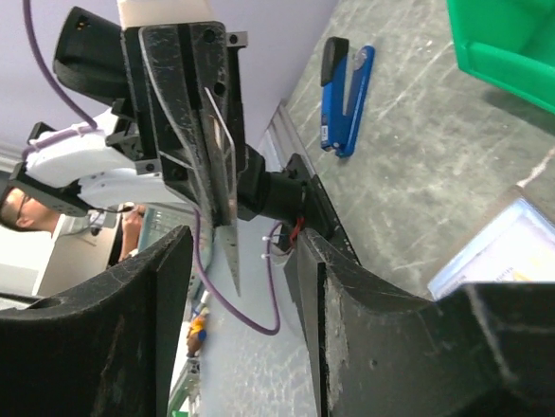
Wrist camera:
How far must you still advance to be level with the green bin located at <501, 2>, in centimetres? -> 18.4
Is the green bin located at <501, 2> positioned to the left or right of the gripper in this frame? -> right
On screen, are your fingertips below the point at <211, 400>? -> no
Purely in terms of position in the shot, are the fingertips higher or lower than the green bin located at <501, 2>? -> lower
